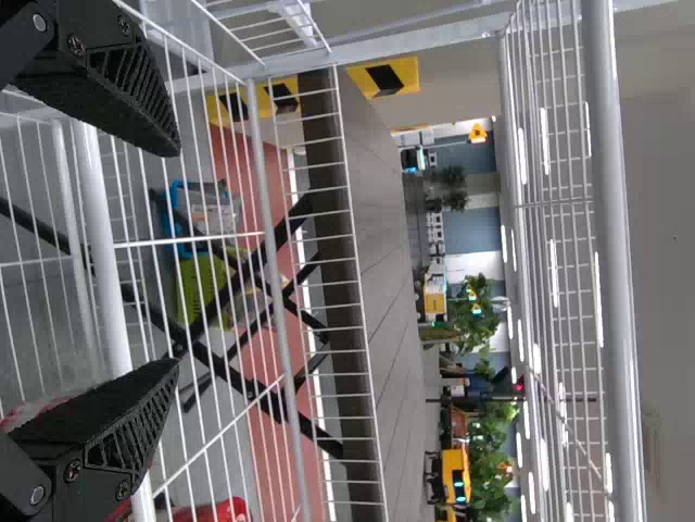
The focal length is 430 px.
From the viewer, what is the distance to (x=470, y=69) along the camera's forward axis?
137.8cm

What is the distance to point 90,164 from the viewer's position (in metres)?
0.258

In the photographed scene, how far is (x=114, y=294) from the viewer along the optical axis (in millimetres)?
269
